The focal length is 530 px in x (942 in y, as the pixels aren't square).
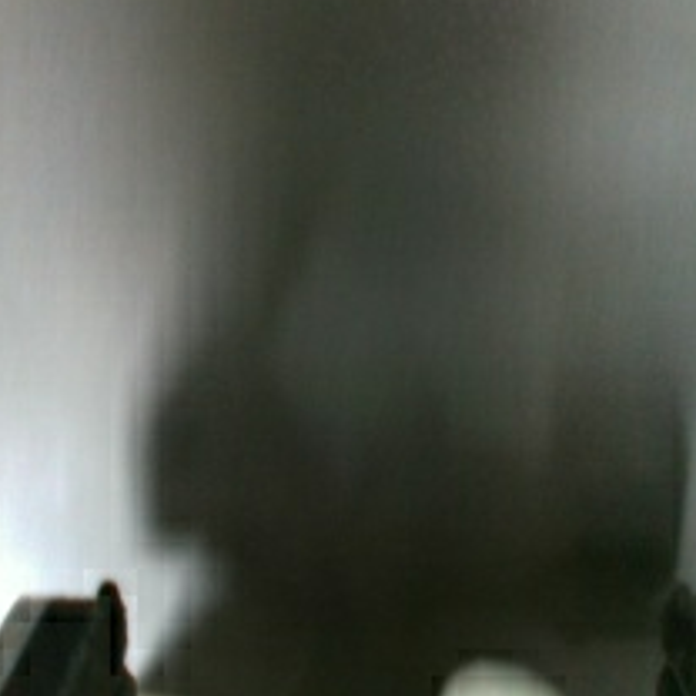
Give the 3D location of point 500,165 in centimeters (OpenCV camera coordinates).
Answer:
(2.7, -1.8, 9.3)

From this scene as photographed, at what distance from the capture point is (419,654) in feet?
0.36

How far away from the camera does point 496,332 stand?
0.10 m

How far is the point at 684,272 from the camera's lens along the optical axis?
0.310 feet

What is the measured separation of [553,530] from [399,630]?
0.03 metres

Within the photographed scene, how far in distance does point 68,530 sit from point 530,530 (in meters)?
0.09

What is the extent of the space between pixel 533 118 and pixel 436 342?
28 millimetres

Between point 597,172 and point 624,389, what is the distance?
0.94 inches

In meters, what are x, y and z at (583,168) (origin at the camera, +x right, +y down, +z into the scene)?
(0.041, -0.018, 0.092)

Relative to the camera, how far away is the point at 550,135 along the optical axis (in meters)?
0.09

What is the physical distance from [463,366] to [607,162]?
0.104 feet

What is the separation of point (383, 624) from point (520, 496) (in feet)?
0.10

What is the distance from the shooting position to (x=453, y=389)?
100 mm

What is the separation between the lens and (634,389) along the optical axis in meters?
0.10

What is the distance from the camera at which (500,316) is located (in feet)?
0.32

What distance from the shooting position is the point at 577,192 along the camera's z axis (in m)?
0.09

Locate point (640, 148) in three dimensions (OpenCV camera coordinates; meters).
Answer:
(0.051, -0.019, 0.091)

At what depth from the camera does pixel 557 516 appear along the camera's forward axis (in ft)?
0.34
